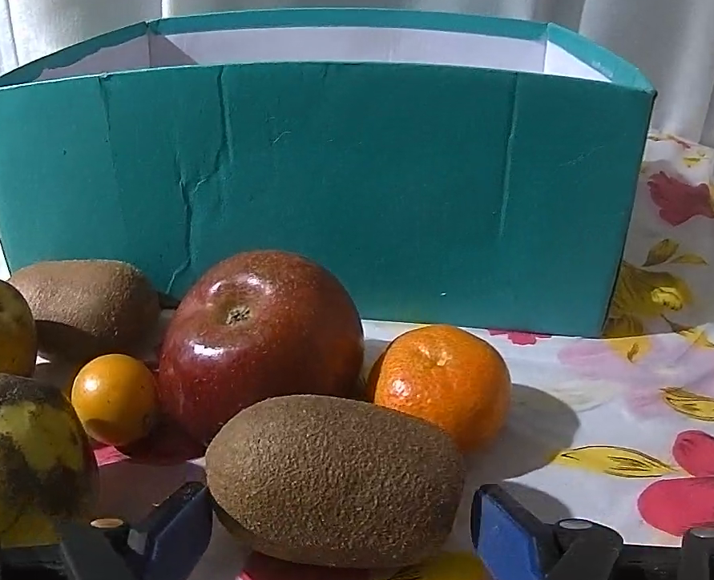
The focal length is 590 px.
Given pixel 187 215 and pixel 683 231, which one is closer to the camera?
pixel 187 215

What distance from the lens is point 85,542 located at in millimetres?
81

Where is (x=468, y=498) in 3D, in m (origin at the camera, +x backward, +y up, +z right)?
(-0.174, -0.064, 0.035)

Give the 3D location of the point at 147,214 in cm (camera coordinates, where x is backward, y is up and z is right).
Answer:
(-23.5, 3.2, -8.5)

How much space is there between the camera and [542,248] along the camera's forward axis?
227 millimetres

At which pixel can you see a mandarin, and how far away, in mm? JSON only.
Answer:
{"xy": [440, 381], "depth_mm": 175}

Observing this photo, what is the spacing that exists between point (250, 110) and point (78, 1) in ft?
1.148

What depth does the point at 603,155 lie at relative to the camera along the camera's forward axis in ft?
0.671

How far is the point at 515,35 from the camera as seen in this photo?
0.364 m

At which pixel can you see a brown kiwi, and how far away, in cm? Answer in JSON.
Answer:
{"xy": [336, 481], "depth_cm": 13.2}

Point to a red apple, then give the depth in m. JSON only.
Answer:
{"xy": [260, 341], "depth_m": 0.170}

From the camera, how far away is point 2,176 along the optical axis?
23.2 centimetres

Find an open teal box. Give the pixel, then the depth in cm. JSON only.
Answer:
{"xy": [316, 189], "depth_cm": 22.3}

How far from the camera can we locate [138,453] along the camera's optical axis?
18.8cm

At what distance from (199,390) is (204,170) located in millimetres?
91

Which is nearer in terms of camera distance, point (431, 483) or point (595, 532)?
point (595, 532)

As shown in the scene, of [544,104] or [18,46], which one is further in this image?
[18,46]

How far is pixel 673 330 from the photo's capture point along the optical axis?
25.1cm

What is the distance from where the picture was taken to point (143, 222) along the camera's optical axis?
238mm

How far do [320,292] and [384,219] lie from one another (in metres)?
0.056

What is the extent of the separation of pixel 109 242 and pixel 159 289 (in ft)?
0.102
